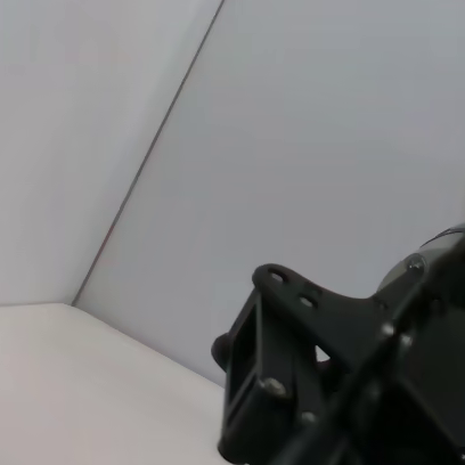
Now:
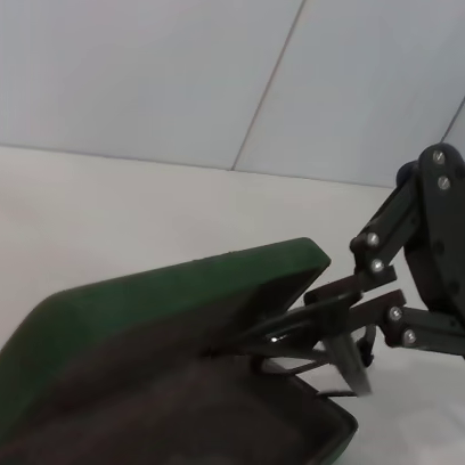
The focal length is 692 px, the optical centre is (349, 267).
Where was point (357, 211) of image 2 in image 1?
out of view
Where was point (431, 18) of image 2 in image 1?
[67, 107]
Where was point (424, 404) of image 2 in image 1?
out of view
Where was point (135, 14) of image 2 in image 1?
out of view
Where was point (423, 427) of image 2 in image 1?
out of view
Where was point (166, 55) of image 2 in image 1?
out of view
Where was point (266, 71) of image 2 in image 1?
out of view
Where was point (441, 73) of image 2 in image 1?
[91, 169]
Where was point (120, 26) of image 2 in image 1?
out of view
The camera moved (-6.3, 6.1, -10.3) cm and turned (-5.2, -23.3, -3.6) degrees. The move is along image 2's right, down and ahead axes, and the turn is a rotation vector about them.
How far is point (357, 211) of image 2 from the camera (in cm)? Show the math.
Match in image 1: out of view, so can't triangulate
Estimated depth ≈ 71.5 cm
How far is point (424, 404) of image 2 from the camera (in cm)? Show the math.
Match in image 1: out of view, so can't triangulate
Estimated depth ≈ 40.5 cm
